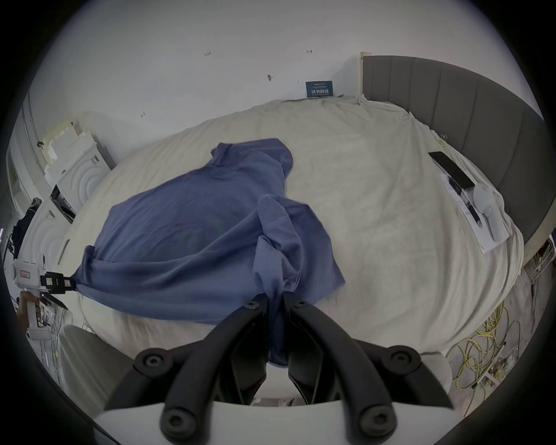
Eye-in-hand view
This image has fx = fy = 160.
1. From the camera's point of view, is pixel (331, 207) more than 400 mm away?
no
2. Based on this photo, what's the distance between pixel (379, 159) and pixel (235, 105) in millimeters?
1017 mm
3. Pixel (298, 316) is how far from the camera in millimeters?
74 mm
